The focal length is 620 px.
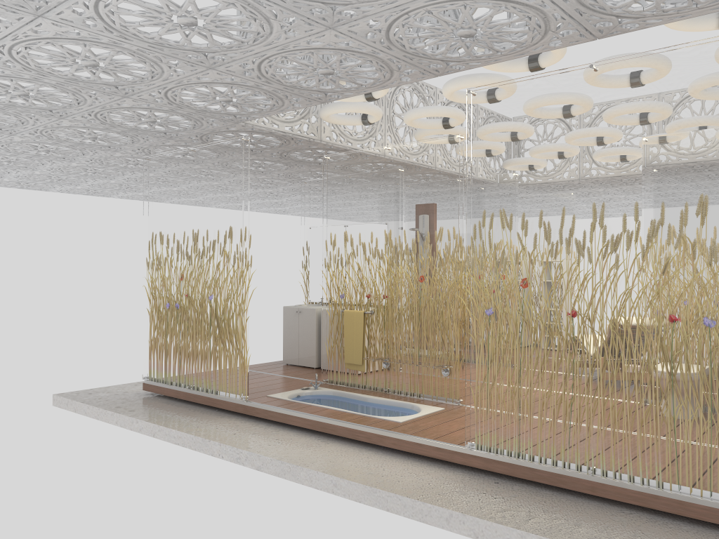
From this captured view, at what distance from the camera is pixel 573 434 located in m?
3.99

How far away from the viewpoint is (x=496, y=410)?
434 centimetres

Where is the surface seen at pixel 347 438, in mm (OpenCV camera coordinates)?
(-106, 1465, 5381)

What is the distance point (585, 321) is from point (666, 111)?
1339 mm

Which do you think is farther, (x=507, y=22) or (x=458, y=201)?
(x=458, y=201)

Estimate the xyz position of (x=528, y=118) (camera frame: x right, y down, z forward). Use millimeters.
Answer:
(1138, -1015, 4197)

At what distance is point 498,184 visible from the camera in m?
4.33

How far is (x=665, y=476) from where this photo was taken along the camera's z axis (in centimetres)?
364

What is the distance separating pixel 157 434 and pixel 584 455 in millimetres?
3840

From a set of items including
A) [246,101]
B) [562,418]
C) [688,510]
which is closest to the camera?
[688,510]

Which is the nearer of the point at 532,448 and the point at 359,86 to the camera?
the point at 532,448

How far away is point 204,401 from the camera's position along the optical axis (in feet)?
21.4

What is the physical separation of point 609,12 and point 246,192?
3.70 m

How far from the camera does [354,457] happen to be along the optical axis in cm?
485

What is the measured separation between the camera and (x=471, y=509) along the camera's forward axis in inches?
149

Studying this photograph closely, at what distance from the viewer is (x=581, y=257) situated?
13.0 ft

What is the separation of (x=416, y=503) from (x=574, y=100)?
276cm

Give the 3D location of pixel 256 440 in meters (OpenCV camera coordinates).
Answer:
(-0.88, 1.46, 5.32)

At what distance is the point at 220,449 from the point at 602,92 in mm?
3979

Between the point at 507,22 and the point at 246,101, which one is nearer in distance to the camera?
the point at 507,22

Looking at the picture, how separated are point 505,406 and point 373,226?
2875mm

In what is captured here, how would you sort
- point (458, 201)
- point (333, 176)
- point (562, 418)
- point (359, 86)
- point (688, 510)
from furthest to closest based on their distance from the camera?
point (333, 176), point (458, 201), point (359, 86), point (562, 418), point (688, 510)

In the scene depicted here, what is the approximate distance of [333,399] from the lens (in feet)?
21.1
